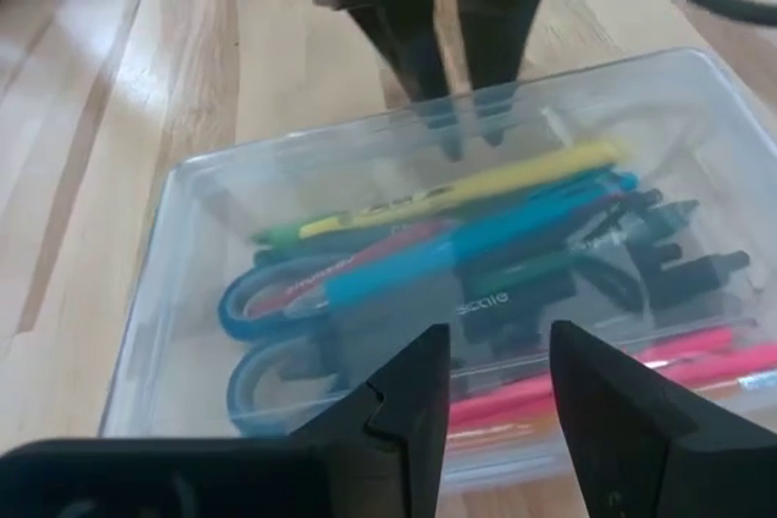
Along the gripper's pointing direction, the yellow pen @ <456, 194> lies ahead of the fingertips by 98 mm.
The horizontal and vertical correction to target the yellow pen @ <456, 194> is 12 mm left and 13 mm up.
